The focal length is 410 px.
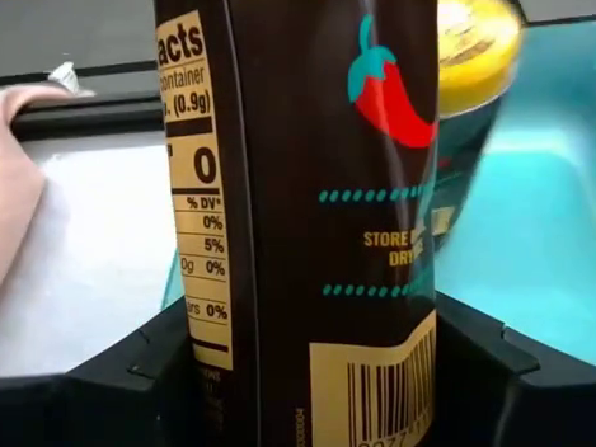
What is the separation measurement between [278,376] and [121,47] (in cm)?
214.0

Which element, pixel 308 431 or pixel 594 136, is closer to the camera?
pixel 308 431

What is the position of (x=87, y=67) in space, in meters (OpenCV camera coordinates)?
(-0.954, -0.702, 1.801)

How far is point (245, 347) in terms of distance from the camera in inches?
2.58

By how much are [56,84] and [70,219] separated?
14.3cm

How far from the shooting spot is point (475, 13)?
0.386 ft

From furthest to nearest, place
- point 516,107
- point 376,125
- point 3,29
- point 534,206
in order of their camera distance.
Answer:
point 3,29, point 516,107, point 534,206, point 376,125

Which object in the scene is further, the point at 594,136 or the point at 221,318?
the point at 594,136

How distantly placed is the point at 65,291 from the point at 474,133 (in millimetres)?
213

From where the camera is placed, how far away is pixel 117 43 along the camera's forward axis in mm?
1880

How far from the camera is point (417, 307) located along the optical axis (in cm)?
6.3

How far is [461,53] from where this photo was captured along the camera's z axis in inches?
4.46

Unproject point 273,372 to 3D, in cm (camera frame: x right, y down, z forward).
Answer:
(-0.4, 2.4, 6.5)

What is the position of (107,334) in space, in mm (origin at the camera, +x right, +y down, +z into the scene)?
(-96, 56, 202)

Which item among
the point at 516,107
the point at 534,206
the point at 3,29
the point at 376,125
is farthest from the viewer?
the point at 3,29

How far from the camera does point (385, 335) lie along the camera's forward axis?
2.39 inches

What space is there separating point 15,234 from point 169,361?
0.21 m

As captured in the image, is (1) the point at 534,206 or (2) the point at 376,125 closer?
(2) the point at 376,125

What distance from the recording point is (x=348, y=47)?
0.178ft

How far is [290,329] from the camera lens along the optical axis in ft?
0.21

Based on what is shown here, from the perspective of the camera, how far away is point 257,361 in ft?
0.21

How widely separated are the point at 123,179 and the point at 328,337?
0.23 m
